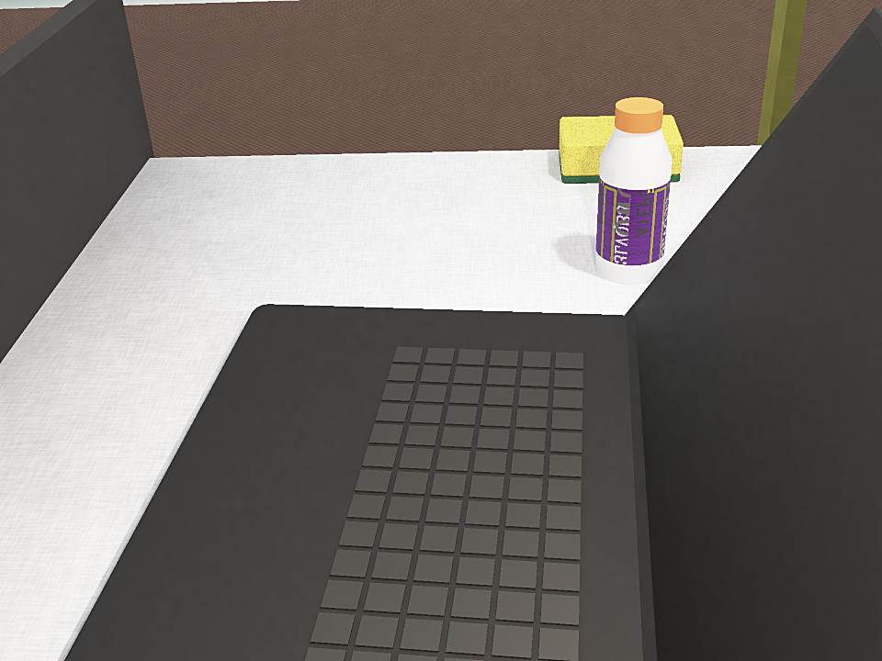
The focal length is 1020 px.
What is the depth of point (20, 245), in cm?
67.0
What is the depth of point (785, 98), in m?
2.852
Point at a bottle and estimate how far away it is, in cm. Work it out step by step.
Location: (633, 195)
Edge pixels: (628, 284), (639, 97)
Size in pixels = √((639 − 628)² + (284 − 97)²) = 187 px
True size ≈ 12.3 cm
Depth = focal length × true size / size in pixels = 1020 × 12.3 / 187 = 67.1 cm
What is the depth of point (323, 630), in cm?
43.2
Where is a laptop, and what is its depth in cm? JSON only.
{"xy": [555, 453], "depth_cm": 52.5}
